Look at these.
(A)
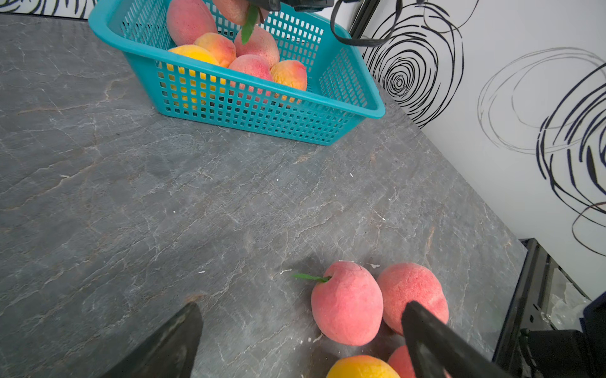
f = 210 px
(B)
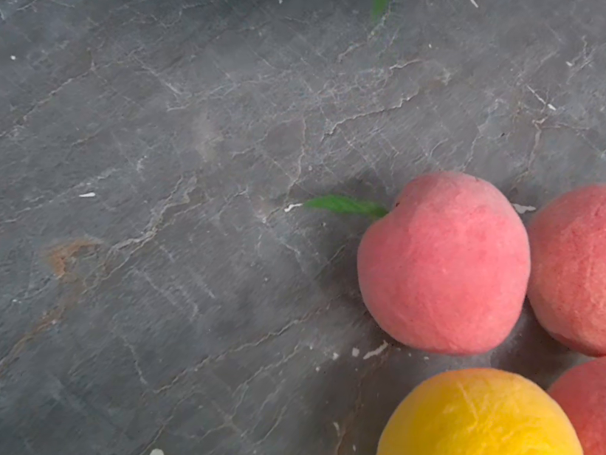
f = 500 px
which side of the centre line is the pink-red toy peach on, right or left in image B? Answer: right
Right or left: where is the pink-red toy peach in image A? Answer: left
